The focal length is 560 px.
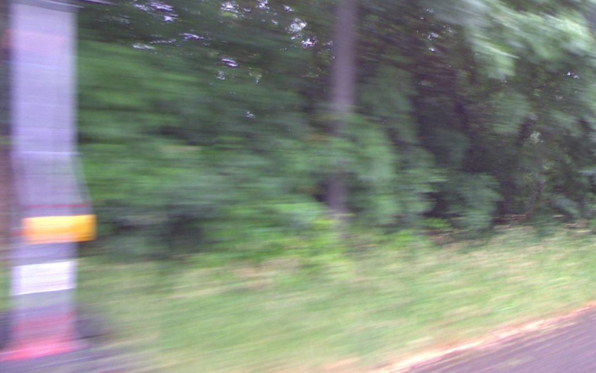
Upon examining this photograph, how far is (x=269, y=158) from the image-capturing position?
5.62 metres

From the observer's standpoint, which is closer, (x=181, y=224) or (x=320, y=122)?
(x=181, y=224)

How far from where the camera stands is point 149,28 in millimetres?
5492

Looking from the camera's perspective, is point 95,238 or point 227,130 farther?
point 227,130

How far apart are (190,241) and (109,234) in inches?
29.3

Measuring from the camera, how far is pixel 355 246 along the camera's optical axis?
659 cm

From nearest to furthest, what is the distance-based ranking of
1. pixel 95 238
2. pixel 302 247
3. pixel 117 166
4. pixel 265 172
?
pixel 117 166
pixel 95 238
pixel 302 247
pixel 265 172

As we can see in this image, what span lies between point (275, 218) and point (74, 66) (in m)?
2.05

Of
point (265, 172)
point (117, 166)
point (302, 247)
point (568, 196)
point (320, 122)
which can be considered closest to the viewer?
point (117, 166)

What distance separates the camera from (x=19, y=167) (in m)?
4.92

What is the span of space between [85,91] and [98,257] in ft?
4.30

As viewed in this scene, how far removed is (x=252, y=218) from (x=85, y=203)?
139 cm

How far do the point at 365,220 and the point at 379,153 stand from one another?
95 cm

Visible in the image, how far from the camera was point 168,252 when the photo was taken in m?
5.00

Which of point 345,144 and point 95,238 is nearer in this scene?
point 95,238

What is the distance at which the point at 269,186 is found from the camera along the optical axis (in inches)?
200

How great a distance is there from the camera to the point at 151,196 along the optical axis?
4.76m

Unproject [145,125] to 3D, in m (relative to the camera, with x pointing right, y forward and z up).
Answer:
(-1.25, 4.82, 0.49)

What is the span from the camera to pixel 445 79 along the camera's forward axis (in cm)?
761

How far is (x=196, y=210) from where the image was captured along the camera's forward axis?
4706 mm

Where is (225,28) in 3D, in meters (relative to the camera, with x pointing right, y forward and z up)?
(-0.73, 5.75, 1.54)

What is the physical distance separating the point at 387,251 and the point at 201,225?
249cm

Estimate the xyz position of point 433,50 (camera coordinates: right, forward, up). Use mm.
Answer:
(1761, 7030, 1689)
